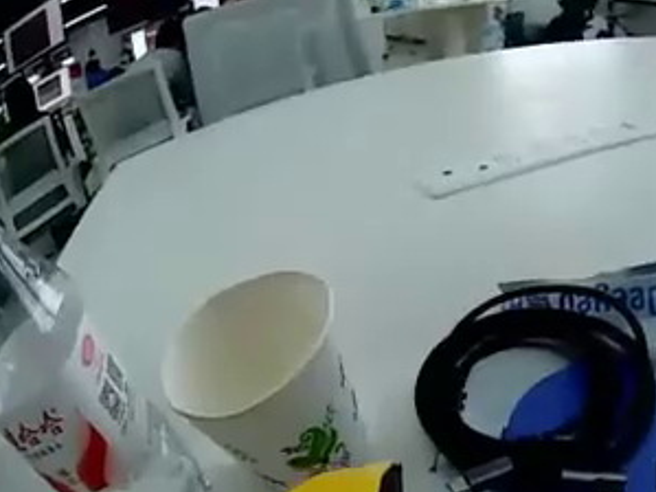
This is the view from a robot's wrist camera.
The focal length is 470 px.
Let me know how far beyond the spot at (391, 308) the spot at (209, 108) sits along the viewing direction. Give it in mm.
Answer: 803
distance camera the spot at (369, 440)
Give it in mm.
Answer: 205
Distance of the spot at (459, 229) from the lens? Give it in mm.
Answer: 334
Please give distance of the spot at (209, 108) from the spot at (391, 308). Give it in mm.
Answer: 947
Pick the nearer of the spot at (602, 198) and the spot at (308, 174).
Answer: spot at (602, 198)
